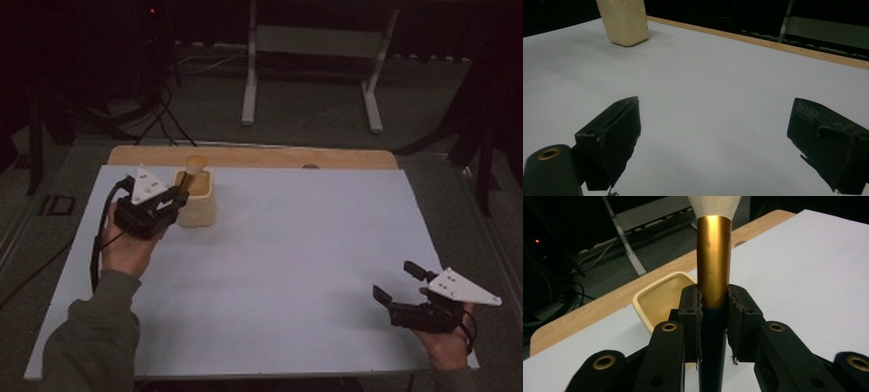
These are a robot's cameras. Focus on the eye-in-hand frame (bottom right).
In the comparison between the brush at column 713, row 261 and pixel column 848, row 253, the closer to the camera is the brush at column 713, row 261.
The camera sees pixel column 741, row 353 at a depth of 7.5 centimeters.
Between pixel column 690, row 214 and pixel column 852, row 223, the greater distance from the camera belongs to pixel column 690, row 214.
Of pixel column 754, row 288 and pixel column 784, row 228, the lower depth value goes to pixel column 754, row 288.
